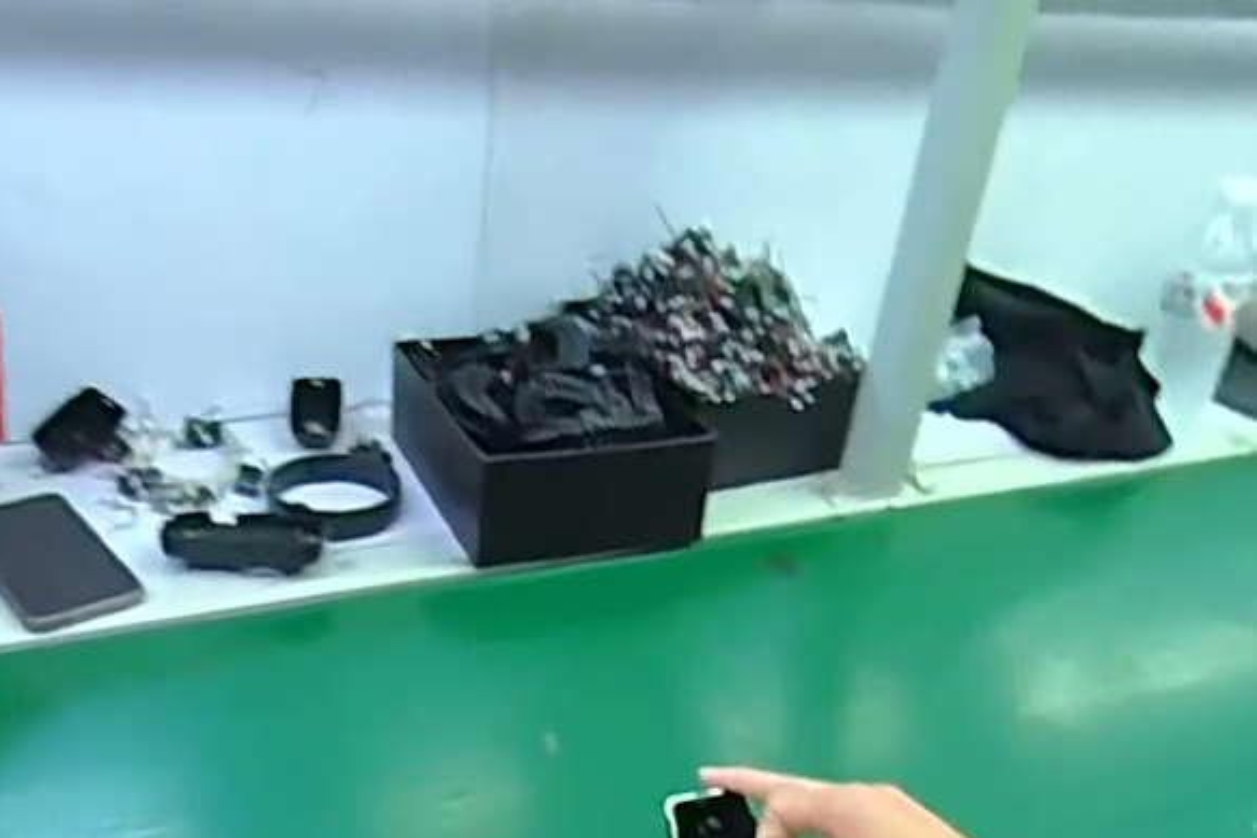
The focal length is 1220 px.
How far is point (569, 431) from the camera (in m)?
0.89
